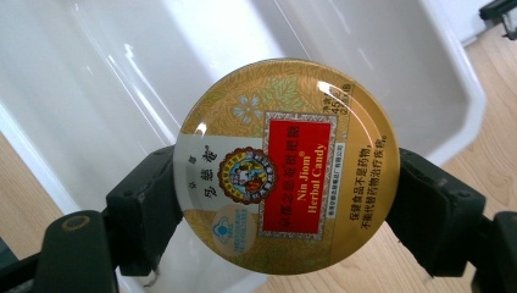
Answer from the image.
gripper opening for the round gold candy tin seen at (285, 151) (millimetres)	68
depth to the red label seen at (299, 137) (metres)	0.078
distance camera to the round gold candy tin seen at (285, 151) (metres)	0.079
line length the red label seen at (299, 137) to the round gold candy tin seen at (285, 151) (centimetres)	0.6
